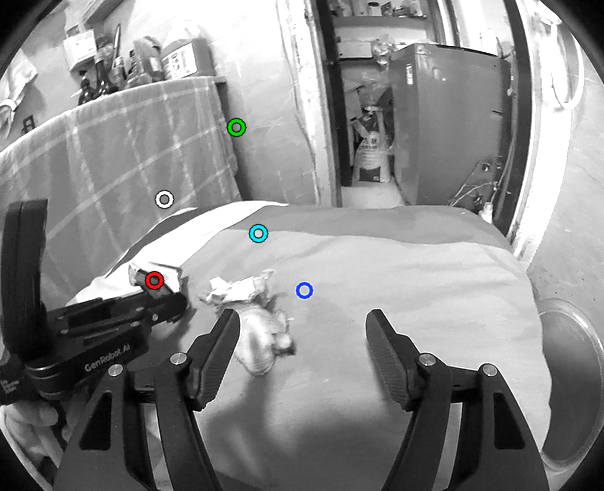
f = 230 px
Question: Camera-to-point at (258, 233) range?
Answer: 24.8 centimetres

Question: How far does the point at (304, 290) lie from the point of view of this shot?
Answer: 18.2 centimetres

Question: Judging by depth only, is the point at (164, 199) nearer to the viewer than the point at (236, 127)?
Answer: yes

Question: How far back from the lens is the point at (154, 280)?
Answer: 17.3 centimetres

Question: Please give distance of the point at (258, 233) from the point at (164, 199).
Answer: 24.9 centimetres

